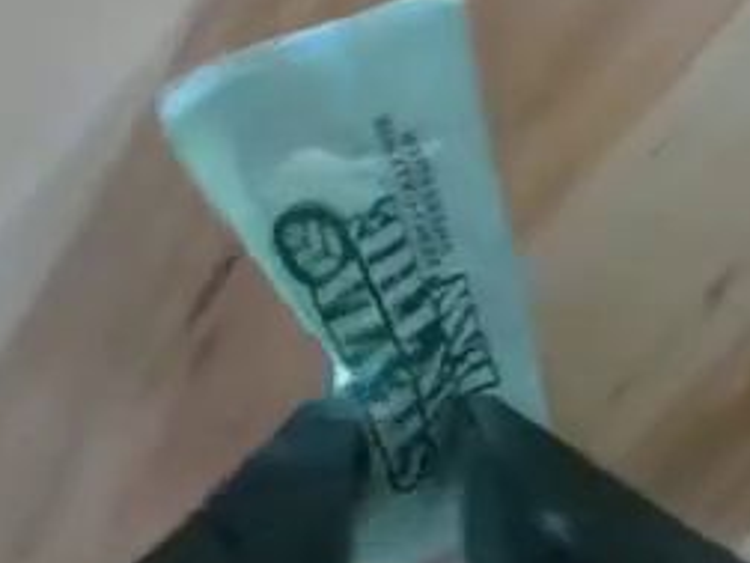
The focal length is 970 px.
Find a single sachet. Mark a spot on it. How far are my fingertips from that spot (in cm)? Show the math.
Where the fingertips would meet: at (417, 446), depth ≈ 11.0 cm
Single sachet: at (367, 239), depth ≈ 9.6 cm
Ahead = object depth − fingertip depth = 9.6 − 11.0 = -1.4 cm
Right of the fingertips ≈ -0.6 cm
Down from the fingertips ≈ -2.3 cm
Straight-line distance = √(ahead² + right² + down²) = √((-1.4)² + (-0.6)² + (-2.3)²) = 2.8 cm
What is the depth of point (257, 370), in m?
0.106
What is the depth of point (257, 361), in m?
0.106
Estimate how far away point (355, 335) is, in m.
0.099
